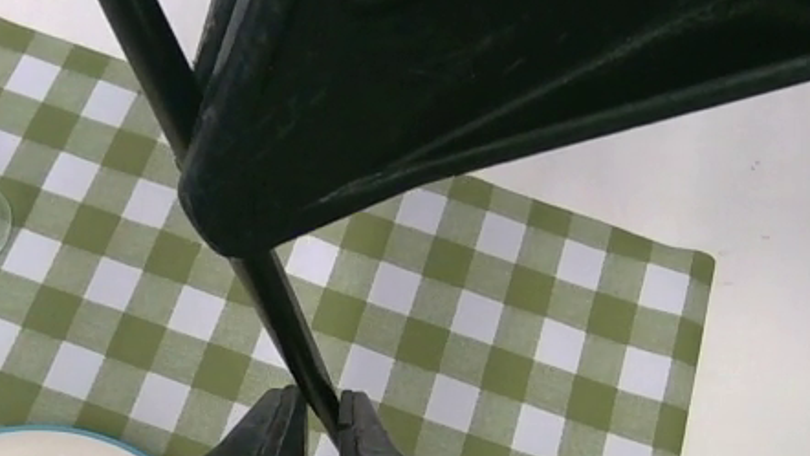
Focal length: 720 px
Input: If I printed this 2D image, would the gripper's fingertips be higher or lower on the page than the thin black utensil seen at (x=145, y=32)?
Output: The gripper's fingertips are lower in the 2D image.
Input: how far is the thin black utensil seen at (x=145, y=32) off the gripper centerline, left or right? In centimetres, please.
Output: 1.8 cm left, roughly.
